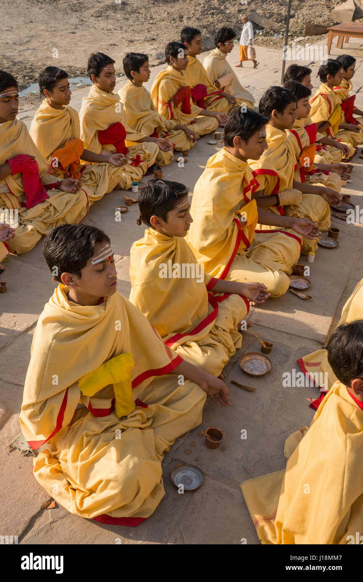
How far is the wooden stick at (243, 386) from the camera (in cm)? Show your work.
Endpoints: (230, 382), (255, 391)
Real span ≈ 20.0 cm
Span in the image = sqrt((255 - 230)^2 + (391 - 382)^2) = 27 px
Focal length ≈ 490 px
Depth = focal length * real span / span in the image = 490 * 20.0 / 27 = 363.0 cm
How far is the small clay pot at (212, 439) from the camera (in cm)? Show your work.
Endpoints: (213, 427), (213, 449)
Real span ≈ 14.7 cm
Span in the image = 449 - 427 = 22 px
Depth = focal length * real span / span in the image = 490 * 14.7 / 22 = 327.4 cm
